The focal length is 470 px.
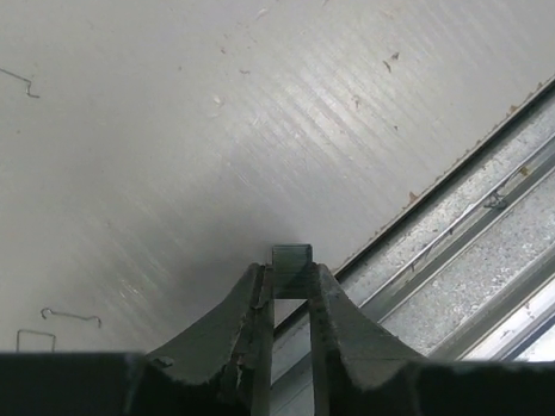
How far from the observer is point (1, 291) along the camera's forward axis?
159mm

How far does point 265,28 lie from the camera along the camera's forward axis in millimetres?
154

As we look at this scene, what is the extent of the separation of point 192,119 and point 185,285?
2.19 inches

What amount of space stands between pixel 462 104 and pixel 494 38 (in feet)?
0.079

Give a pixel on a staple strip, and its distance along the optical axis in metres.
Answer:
(291, 253), 0.154 metres

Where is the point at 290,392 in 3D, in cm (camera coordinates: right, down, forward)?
(0.5, 6.5, 16.3)

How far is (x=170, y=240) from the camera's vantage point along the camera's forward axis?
0.158 metres

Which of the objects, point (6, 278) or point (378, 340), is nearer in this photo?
point (378, 340)

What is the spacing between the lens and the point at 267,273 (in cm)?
13.3

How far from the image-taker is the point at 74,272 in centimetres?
15.9

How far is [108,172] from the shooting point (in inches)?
6.17

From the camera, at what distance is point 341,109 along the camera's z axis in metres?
0.155

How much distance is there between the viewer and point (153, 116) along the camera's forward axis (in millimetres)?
156

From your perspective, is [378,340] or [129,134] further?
[129,134]

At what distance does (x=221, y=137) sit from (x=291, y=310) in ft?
0.206

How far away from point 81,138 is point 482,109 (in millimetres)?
134

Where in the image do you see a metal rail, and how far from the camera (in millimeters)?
[530,215], 160 millimeters

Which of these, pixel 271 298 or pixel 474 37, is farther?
pixel 474 37

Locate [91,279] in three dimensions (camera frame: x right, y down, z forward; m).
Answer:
(-0.063, 0.024, 0.159)
